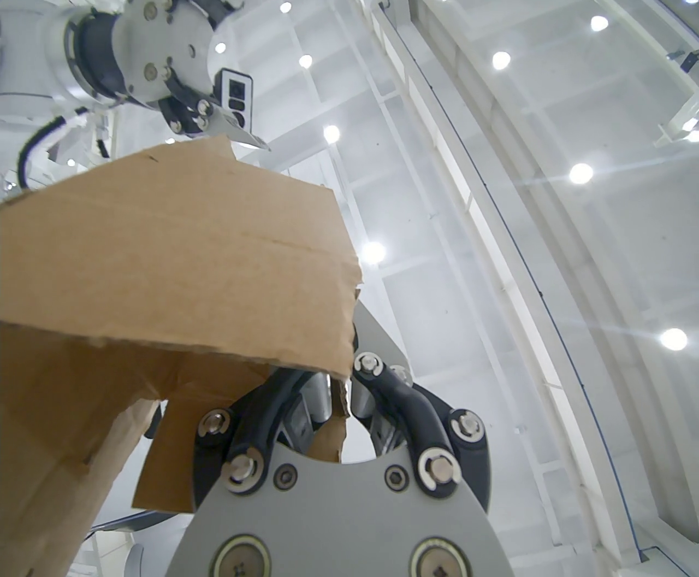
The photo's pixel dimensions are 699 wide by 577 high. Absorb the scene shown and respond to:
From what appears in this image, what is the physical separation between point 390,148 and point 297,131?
2467 mm

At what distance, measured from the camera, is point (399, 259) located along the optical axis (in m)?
5.78

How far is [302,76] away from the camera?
255.69 inches

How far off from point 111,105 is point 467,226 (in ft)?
18.43

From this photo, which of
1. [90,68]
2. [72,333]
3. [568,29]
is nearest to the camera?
[72,333]

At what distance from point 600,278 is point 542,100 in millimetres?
2940

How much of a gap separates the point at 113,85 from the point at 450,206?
5957 mm

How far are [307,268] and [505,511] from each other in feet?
22.06

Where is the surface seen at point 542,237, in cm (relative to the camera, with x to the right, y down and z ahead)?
(331.5, -95.9, 415.7)

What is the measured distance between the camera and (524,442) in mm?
4577

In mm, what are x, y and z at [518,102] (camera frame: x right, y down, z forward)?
(2891, -3139, 3998)

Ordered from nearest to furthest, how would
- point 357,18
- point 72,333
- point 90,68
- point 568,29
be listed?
point 72,333 → point 90,68 → point 568,29 → point 357,18

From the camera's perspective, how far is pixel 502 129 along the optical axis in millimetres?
4366

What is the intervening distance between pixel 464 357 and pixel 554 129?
410.6 cm

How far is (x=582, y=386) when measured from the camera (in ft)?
12.00

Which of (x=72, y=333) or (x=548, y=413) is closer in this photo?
(x=72, y=333)

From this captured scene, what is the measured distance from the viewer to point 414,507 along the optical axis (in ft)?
0.18

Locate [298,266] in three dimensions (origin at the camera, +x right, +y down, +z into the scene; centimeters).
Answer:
(-1.2, -0.9, 7.7)

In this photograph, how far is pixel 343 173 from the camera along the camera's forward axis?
6.32 metres

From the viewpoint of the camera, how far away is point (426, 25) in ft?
16.86

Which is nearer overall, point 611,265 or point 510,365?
point 611,265

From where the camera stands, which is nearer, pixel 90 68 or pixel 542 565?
pixel 90 68

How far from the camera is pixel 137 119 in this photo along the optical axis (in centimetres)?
640.6
